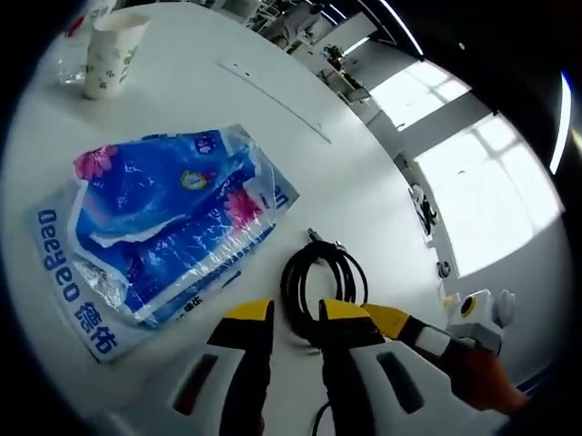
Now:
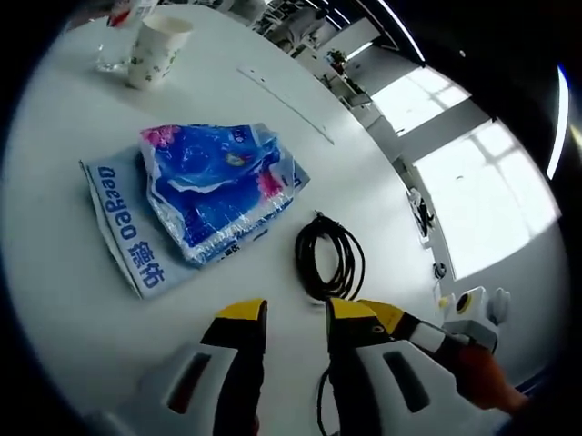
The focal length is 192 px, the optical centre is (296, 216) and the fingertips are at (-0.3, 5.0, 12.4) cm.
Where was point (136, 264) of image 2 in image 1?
[85, 329]
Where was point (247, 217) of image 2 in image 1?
[212, 259]
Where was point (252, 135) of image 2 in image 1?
[222, 143]
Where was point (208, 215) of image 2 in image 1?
[157, 265]
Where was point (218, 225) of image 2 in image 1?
[172, 276]
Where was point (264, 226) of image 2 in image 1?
[235, 267]
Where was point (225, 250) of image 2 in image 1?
[185, 305]
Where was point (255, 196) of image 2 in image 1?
[222, 228]
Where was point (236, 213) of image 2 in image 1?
[196, 255]
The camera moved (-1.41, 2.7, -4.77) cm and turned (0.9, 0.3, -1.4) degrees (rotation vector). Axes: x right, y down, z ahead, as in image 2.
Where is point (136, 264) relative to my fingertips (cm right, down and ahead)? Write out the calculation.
Same point in image 1: (85, 329)
Lens distortion: too large to triangulate
Depth ≈ 8.1 cm
Right of the camera ≈ -9.5 cm
Down from the camera ≈ 2.9 cm
From the fingertips = (right, down, depth) - fingertips = (-9.5, 2.9, 8.1) - (-0.3, 5.0, 12.4) = (-9.2, -2.1, -4.3) cm
Between the fingers? no
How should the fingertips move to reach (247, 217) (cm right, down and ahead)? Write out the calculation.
Same point in image 1: (212, 259)
Lens distortion: small
Without the rotation = (212, 259) rotated by (-0.9, -0.3, 1.4) degrees = (209, 260)
Shift in y = 260 - 217 = 43 px
Pixels from centre = 260 - 216 = 44 px
Depth = (focal length · move down - pixels from centre · move ahead) / shift = (192 · 2.7 - 44 · (-4.77)) / 43 = (518.4 - (-209.88)) / 43 = 728.28 / 43 = 16.9 cm
Right of the camera = (x - centre x) · depth / focal length = (247 - 296) · 16.9 / 192 = -4.3 cm
Down from the camera = (y - centre y) · depth / focal length = (217 - 216) · 16.9 / 192 = 0.1 cm
From the fingertips = (right, down, depth) - fingertips = (-4.3, 0.1, 16.9) - (-0.3, 5.0, 12.4) = (-4.0, -4.9, 4.5) cm
Between the fingers? no
